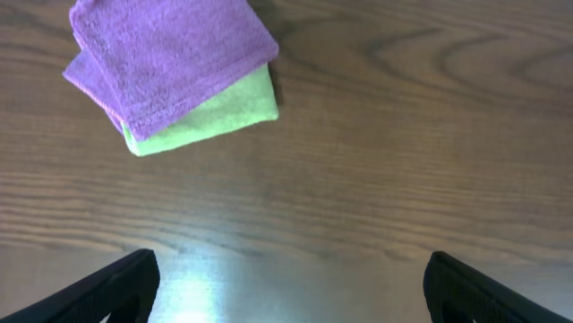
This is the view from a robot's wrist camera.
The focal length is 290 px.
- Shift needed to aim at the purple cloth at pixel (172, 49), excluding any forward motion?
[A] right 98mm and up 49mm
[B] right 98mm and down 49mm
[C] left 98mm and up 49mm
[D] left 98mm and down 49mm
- [C]
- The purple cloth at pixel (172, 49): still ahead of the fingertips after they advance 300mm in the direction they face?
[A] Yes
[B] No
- [B]
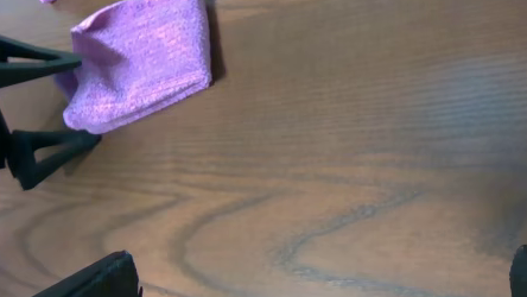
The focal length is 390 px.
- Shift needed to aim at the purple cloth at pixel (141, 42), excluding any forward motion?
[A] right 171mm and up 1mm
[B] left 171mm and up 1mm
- [B]
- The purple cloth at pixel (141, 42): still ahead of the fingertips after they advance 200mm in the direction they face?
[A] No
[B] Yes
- [B]
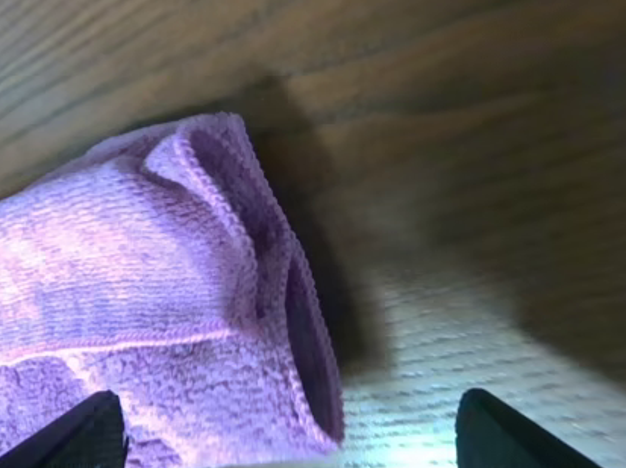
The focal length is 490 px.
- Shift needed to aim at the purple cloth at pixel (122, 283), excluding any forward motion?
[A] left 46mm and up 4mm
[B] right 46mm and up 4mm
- [A]
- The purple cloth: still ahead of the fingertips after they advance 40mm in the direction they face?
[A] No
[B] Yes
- [B]
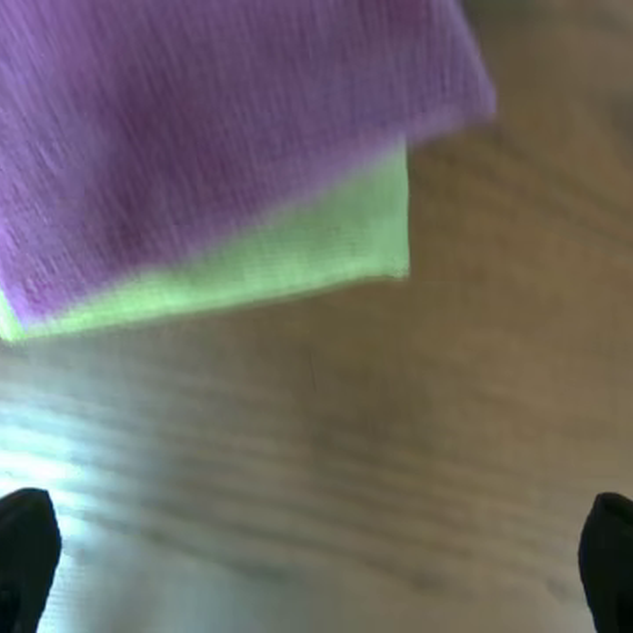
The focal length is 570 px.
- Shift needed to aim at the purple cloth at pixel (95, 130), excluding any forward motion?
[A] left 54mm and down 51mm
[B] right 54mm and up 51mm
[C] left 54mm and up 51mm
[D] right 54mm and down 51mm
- [C]
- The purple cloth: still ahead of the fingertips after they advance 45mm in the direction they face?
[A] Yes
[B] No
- [A]
